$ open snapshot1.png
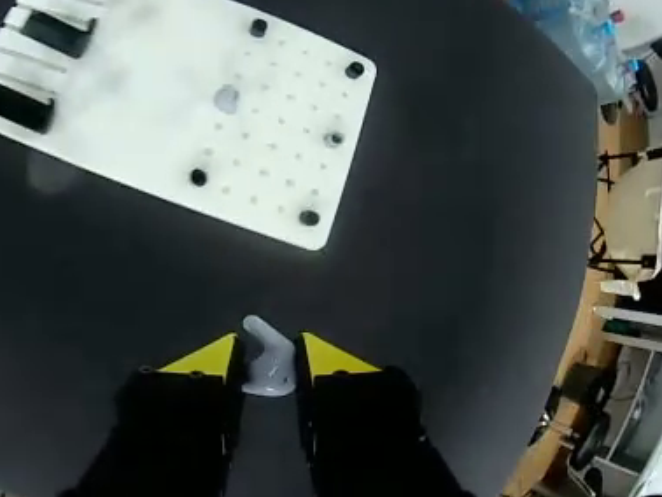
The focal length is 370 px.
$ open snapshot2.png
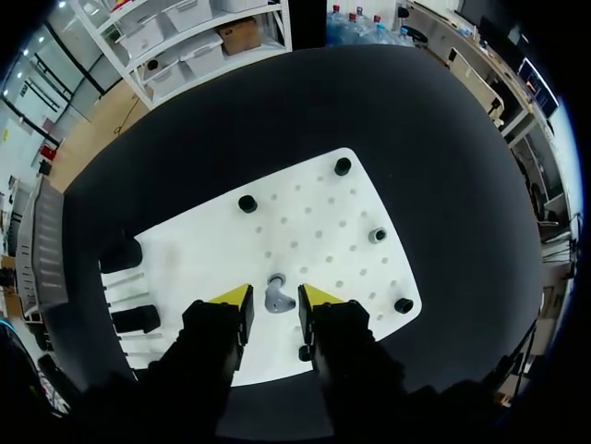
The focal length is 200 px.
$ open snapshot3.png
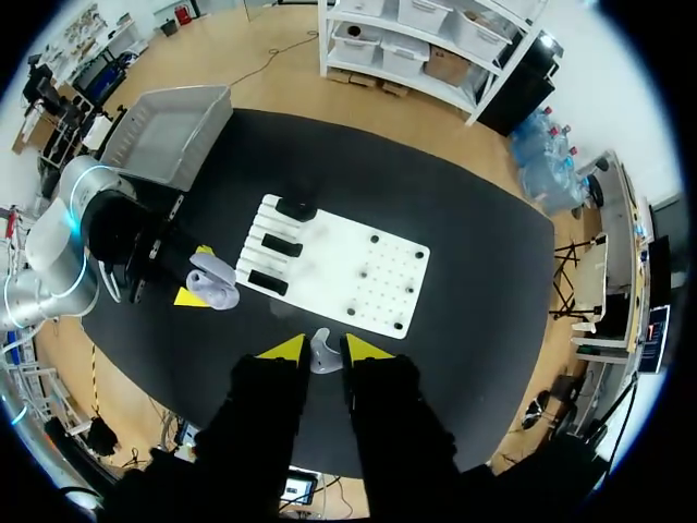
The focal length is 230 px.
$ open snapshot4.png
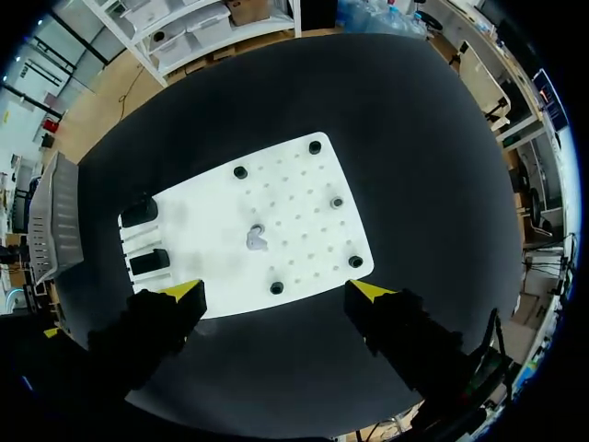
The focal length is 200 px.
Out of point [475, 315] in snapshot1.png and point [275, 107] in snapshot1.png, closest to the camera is point [275, 107] in snapshot1.png.
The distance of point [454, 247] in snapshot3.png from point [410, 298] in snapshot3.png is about 126 millimetres.
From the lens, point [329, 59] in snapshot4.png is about 209 millimetres away.
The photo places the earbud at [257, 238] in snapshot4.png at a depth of 160 millimetres.
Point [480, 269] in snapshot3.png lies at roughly 369 millimetres from the camera.
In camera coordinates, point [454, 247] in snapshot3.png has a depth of 374 millimetres.
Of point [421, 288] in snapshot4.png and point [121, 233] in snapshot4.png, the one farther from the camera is point [121, 233] in snapshot4.png.
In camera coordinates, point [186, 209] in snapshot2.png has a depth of 160 millimetres.
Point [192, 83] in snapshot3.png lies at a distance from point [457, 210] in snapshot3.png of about 2334 millimetres.
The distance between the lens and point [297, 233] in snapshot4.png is 188 millimetres.
